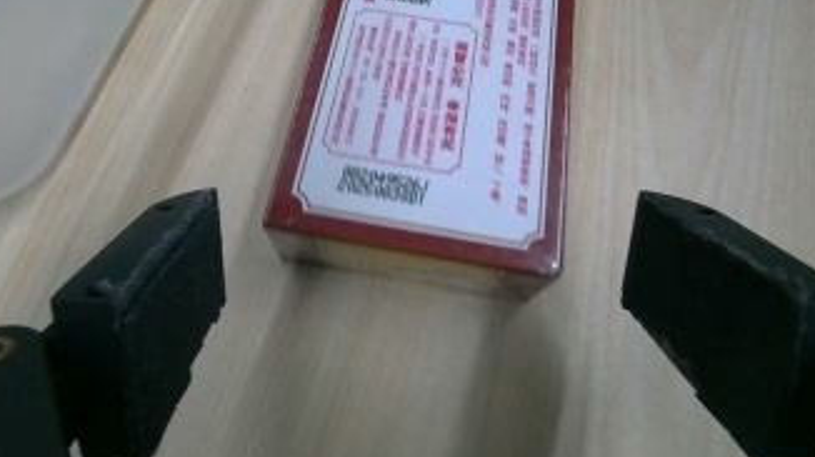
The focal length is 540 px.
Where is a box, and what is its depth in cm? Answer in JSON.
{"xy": [418, 191], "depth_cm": 11.0}
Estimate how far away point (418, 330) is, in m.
0.123
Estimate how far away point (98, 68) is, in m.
0.141
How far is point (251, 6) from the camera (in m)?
0.158
